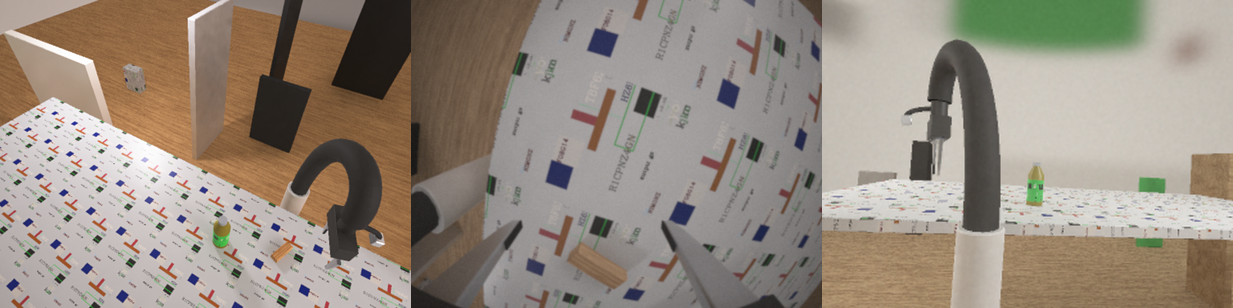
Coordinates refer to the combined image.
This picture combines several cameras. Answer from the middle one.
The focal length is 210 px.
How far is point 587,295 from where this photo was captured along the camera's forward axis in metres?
0.278

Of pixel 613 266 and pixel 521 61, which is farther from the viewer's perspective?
pixel 613 266

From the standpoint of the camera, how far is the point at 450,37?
0.854 m

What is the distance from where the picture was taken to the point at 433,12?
2.608 feet

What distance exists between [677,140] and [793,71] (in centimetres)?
22.2

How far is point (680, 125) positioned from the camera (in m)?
0.227

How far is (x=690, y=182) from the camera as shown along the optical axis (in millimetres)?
241

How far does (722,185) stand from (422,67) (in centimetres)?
170.7

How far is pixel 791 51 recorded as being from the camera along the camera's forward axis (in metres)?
0.206

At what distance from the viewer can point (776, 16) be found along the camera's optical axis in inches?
7.68

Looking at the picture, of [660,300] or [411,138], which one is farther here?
[411,138]

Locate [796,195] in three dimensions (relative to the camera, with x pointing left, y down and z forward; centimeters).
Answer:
(-30.4, 7.1, 25.2)

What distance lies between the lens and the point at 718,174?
0.240 metres

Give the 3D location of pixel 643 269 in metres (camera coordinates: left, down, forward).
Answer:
(-0.041, 0.167, 0.267)

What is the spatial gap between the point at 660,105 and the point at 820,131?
0.983 ft

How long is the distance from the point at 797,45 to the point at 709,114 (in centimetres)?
21.4

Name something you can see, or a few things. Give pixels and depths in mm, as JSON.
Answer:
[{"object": "block", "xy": [596, 266], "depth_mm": 238}]
